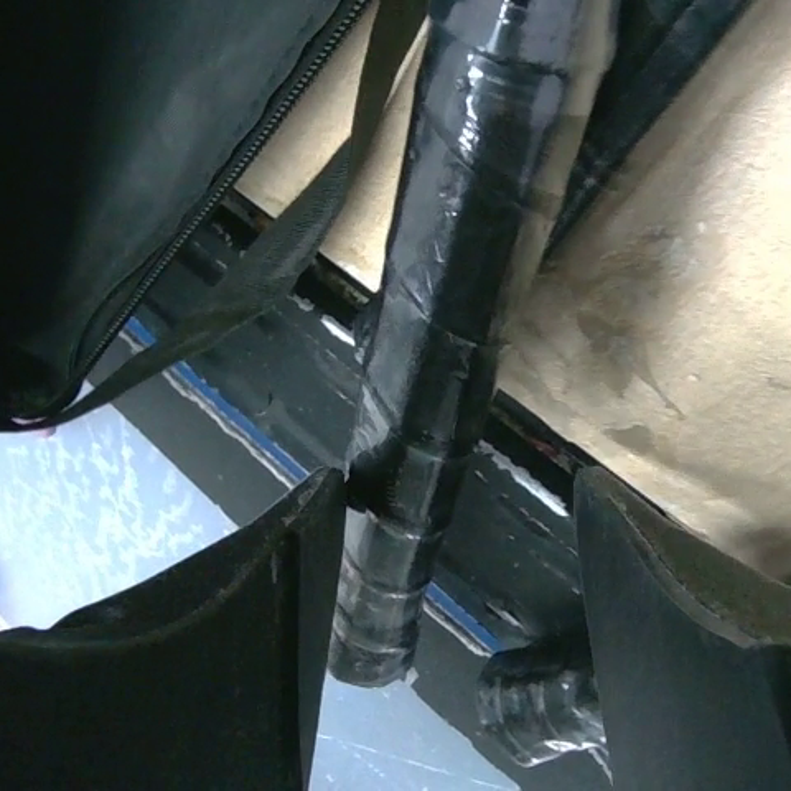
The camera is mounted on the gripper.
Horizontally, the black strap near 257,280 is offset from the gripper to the left.
